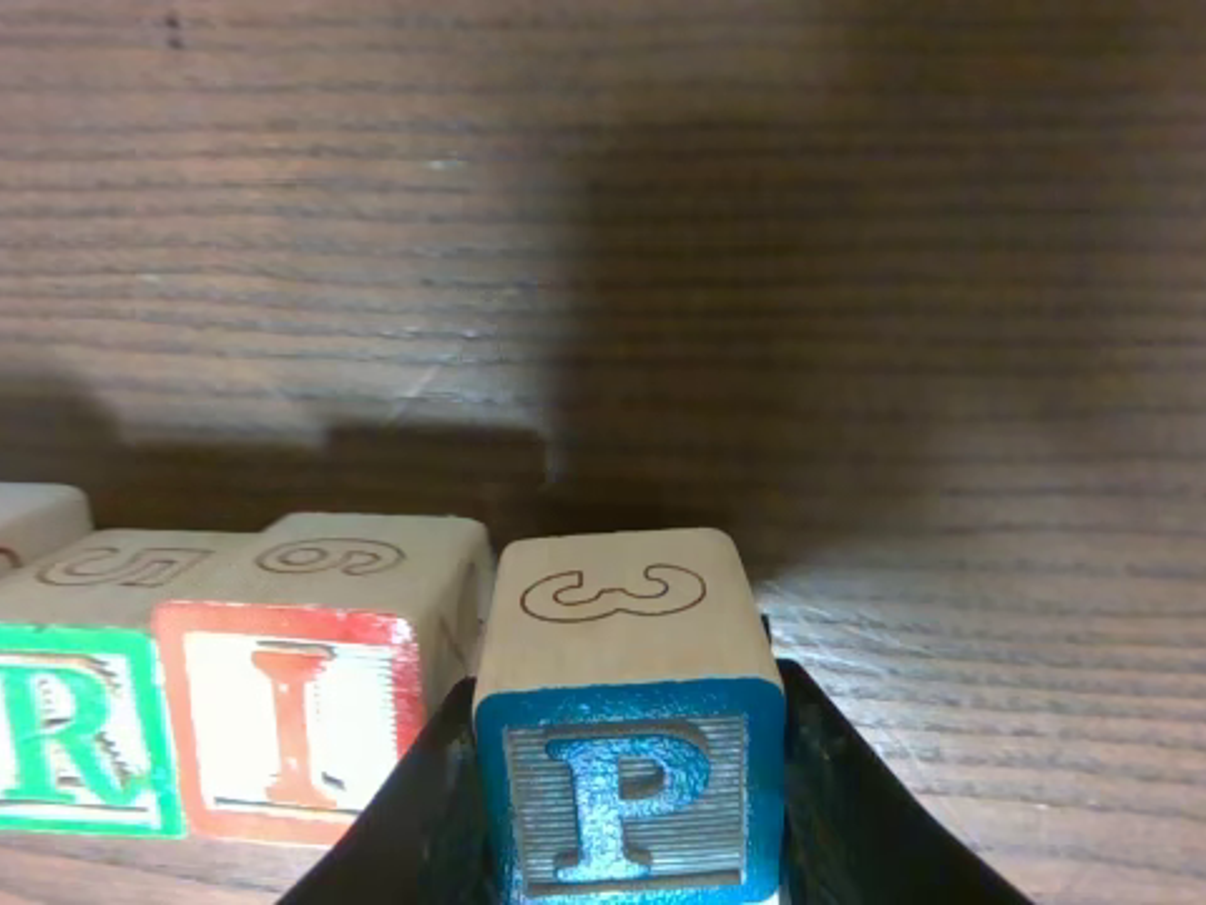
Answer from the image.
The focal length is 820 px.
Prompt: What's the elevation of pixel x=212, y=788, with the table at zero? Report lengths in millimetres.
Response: 30 millimeters.

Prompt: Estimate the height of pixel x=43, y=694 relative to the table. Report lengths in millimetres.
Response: 30 millimeters.

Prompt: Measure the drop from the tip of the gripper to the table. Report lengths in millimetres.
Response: 23 millimeters.

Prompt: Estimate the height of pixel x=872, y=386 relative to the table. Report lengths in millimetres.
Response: 0 millimeters.

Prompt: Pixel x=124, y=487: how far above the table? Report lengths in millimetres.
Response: 0 millimeters.

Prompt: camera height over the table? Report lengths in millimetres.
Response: 106 millimeters.

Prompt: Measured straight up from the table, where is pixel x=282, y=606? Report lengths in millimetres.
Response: 30 millimeters.

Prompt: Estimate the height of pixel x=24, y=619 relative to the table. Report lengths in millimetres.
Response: 29 millimeters.

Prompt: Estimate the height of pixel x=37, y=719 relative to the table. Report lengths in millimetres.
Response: 30 millimeters.

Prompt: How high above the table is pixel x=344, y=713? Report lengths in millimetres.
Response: 30 millimeters.

